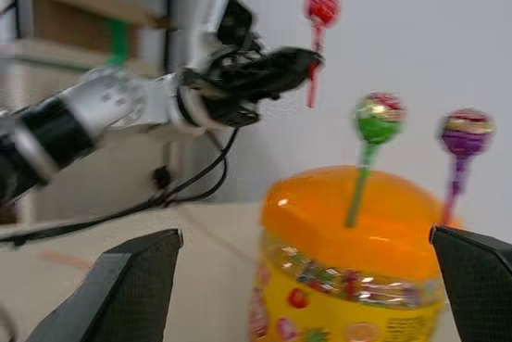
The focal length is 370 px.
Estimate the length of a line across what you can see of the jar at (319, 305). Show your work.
True size ≈ 12.3 cm
Edge pixels: (251, 304), (441, 307)
Apparent size = √((441 - 251)² + (307 - 304)²) = 190 px
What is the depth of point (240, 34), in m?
0.333
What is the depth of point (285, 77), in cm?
29.2
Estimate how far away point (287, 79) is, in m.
0.294
